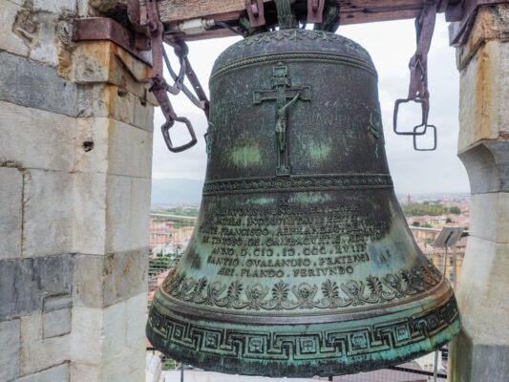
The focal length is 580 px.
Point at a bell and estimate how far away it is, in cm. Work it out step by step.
Location: (299, 224)
Endpoints: (290, 30), (305, 376)
Span in the image = √((305 − 290)² + (376 − 30)²) = 346 px
Actual span ≈ 112.5 cm
Distance from the camera = focal length × actual span ÷ span in the image = 580 × 112.5 ÷ 346 = 188.6 cm
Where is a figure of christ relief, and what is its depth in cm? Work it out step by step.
Location: (283, 122)
Endpoints: (279, 150), (297, 93)
Span in the image = √((297 − 279)² + (150 − 93)²) = 60 px
Actual span ≈ 19.5 cm
Distance from the camera = focal length × actual span ÷ span in the image = 580 × 19.5 ÷ 60 = 188.5 cm
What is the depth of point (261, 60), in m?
1.976
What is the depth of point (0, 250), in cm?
249.4
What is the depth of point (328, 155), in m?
1.931
